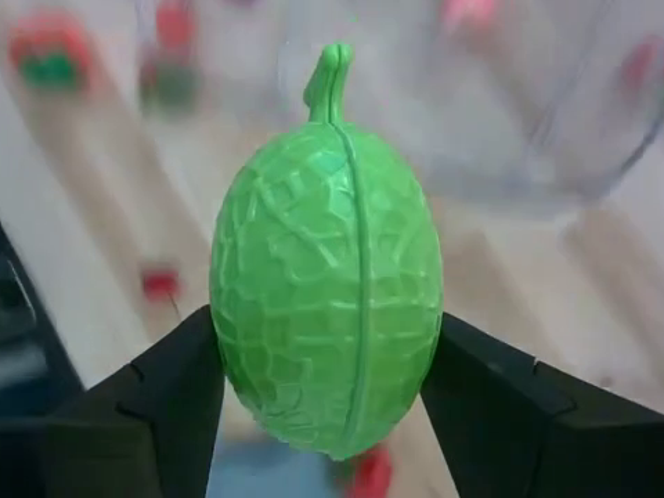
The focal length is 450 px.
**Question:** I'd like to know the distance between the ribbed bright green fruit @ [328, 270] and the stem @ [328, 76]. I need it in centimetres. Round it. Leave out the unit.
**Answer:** 4

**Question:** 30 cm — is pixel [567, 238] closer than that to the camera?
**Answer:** Yes

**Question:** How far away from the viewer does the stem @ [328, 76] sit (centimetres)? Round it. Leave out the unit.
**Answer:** 9

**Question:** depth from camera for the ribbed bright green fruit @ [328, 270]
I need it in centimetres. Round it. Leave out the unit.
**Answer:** 8

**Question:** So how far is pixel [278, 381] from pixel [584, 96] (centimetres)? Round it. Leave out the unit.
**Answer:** 21

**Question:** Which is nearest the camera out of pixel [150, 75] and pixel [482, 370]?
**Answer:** pixel [482, 370]

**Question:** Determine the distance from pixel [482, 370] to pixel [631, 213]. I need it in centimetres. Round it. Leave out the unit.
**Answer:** 18

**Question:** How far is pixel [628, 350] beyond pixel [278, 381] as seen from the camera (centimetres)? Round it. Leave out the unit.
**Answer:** 14

